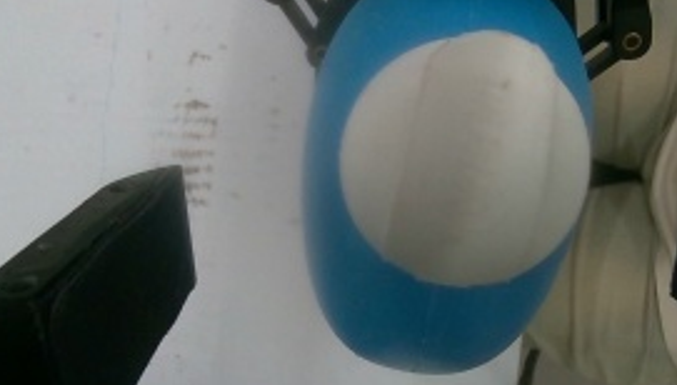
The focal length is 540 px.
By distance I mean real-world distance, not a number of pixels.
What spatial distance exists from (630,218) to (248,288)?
357 mm

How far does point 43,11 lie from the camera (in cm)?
38.6

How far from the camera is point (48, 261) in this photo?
0.070m

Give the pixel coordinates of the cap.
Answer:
(460, 158)

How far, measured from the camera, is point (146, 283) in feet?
0.286

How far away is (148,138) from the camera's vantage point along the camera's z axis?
38.6 centimetres

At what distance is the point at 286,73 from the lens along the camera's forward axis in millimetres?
375

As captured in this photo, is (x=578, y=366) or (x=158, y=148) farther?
(x=578, y=366)

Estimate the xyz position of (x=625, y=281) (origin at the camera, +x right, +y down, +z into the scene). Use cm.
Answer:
(25.5, 7.9, 46.9)

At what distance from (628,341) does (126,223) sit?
1.645 ft

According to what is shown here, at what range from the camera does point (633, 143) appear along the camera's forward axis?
19.44 inches

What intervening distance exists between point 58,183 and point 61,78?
0.074 metres

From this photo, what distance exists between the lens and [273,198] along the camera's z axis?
0.382 m

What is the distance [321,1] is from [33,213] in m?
0.326

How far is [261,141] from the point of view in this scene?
380mm

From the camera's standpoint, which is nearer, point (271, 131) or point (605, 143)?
point (271, 131)

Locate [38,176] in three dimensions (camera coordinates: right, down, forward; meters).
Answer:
(-0.209, -0.012, 0.395)
